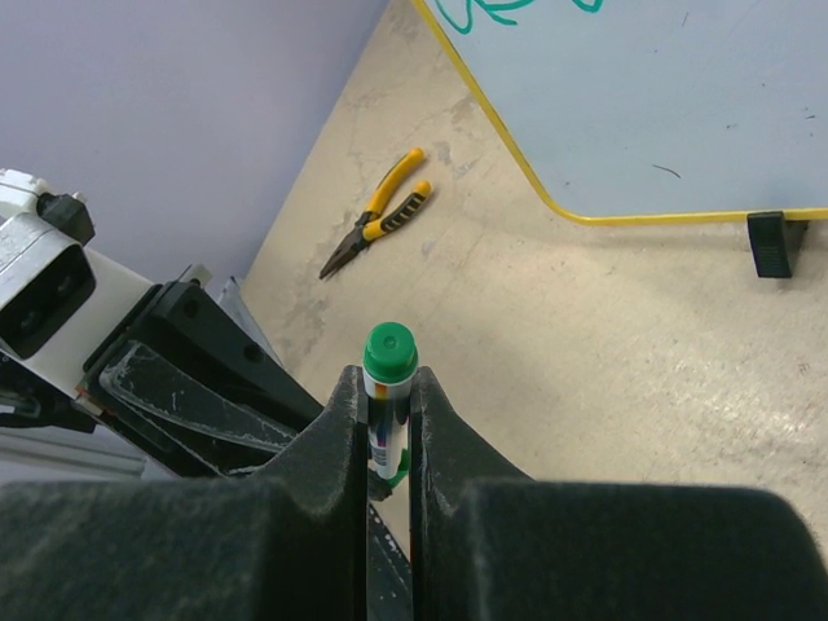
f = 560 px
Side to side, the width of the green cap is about 11 millimetres.
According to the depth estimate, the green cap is 112 millimetres from the camera.
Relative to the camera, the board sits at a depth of 225 millimetres.
